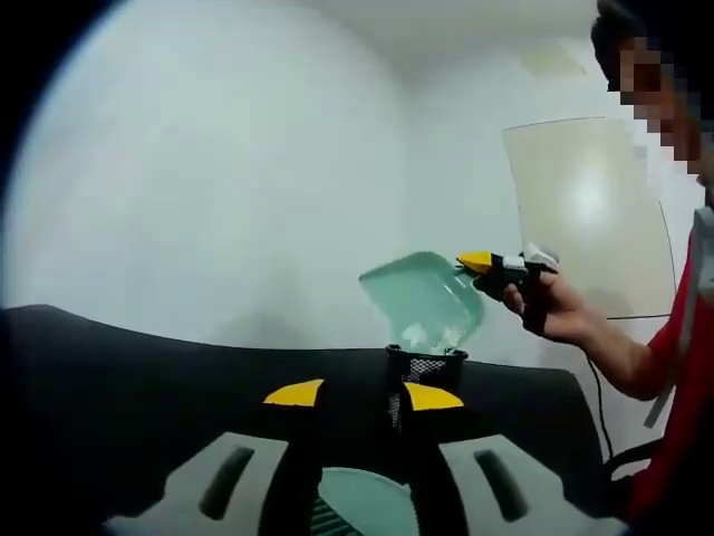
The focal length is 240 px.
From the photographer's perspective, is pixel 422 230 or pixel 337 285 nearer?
pixel 337 285

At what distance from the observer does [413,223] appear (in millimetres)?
975

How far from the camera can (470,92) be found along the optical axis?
0.84 meters

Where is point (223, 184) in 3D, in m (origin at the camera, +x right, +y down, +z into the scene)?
(-0.367, -0.236, 0.503)

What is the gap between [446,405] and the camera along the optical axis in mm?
83

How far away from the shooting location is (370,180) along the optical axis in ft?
2.88

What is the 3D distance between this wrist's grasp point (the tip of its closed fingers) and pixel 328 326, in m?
0.64

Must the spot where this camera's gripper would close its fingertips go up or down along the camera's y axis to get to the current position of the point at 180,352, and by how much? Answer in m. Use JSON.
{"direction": "down", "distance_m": 0.100}

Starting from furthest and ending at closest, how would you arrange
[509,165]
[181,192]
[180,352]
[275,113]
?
[509,165] > [275,113] > [181,192] > [180,352]

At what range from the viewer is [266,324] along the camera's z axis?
599mm

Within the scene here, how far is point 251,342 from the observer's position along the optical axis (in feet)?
1.86

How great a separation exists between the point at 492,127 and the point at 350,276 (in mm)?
868

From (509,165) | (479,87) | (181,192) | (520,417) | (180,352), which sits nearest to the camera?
(520,417)

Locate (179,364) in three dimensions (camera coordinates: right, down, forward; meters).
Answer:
(-0.303, 0.145, 0.276)

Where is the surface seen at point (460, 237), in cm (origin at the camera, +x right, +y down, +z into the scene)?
(35.2, -14.1, 81.2)

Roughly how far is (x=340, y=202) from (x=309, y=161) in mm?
179

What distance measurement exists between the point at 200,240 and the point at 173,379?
0.37m

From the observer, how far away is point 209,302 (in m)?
0.49

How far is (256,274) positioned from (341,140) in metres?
0.57

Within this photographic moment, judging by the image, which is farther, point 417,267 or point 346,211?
point 346,211

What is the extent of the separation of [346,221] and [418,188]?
41.7 centimetres

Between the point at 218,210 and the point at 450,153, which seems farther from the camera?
the point at 450,153

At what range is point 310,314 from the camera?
0.70 metres

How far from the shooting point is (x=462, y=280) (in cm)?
31.9

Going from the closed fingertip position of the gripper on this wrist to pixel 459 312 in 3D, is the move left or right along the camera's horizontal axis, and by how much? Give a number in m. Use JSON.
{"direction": "right", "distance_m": 0.134}

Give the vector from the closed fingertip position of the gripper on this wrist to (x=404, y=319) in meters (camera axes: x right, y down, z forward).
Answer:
(0.056, 0.009, 0.185)

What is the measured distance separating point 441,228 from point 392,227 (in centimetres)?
20.6
